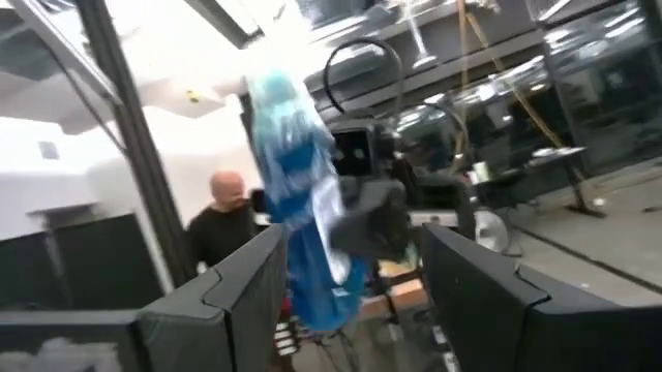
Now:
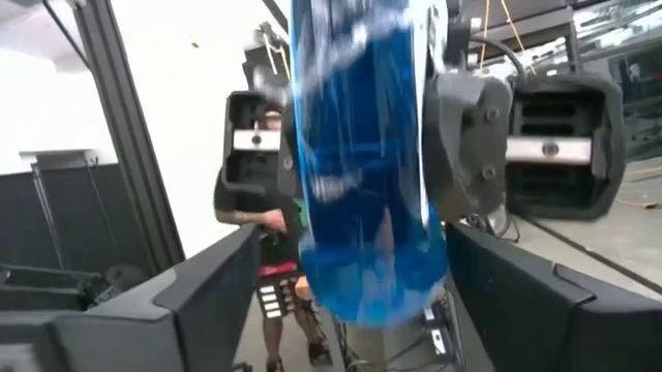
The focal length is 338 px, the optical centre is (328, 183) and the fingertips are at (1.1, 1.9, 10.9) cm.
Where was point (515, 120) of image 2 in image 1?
[419, 199]
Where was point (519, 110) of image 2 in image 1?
[421, 193]
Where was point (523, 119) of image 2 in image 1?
[425, 197]
